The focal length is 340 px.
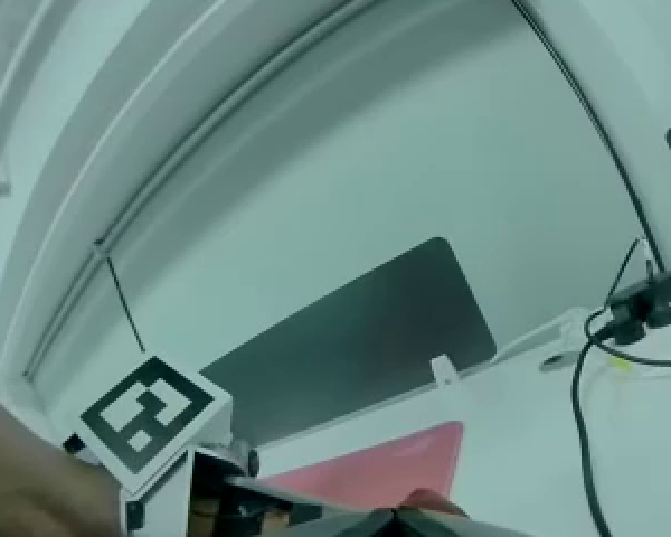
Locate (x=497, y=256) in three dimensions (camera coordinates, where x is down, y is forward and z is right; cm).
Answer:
(-4.0, 76.8, 38.9)

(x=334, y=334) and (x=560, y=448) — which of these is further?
(x=334, y=334)

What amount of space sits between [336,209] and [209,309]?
1.941ft

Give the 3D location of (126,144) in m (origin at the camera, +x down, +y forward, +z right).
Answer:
(-0.437, 1.109, -0.713)

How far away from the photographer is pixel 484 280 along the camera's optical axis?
783 millimetres

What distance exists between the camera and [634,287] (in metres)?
0.321

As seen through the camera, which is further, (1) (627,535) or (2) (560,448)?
(2) (560,448)

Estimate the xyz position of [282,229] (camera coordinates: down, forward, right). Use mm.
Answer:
(-118, 1040, -157)

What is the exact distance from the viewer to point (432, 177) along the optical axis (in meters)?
0.839

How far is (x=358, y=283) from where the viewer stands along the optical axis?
0.634m

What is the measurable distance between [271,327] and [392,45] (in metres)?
0.809

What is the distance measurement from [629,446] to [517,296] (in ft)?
2.027

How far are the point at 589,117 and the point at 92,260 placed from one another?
6.373ft

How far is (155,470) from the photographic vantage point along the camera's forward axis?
12.3 centimetres

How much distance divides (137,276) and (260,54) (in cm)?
96.8

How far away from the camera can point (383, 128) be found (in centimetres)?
89.6

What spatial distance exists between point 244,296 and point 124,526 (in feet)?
3.385

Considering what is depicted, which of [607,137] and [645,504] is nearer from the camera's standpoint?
[645,504]

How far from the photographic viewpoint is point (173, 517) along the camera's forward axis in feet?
0.362

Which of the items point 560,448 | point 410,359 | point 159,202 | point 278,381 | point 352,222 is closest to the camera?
point 560,448

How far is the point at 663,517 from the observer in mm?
100

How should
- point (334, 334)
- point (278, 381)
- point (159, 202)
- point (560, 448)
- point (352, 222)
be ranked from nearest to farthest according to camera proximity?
point (560, 448) < point (334, 334) < point (278, 381) < point (352, 222) < point (159, 202)

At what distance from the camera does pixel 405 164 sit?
34.22 inches
